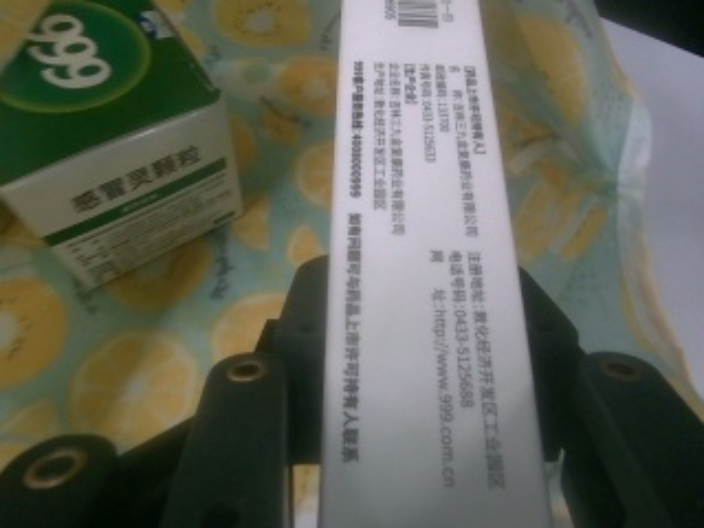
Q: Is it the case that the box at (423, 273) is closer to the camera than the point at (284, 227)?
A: Yes.
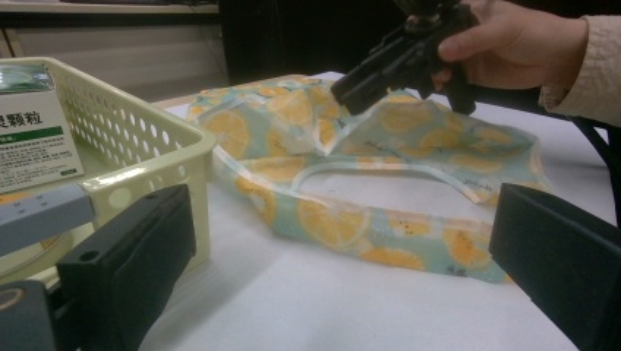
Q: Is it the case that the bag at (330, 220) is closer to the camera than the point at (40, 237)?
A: No.
